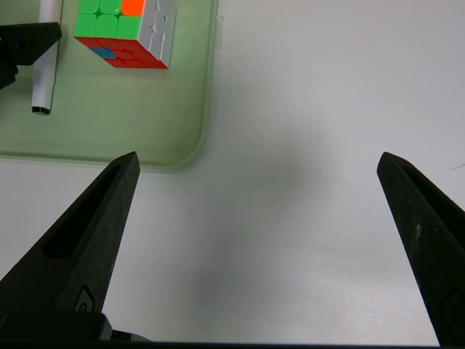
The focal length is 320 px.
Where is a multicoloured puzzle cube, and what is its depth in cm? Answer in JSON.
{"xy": [123, 27], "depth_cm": 22.9}
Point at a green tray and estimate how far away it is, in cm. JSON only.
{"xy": [125, 110], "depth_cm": 28.5}
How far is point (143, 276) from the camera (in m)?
0.270
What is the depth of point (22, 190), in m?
0.302
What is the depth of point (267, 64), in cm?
26.4
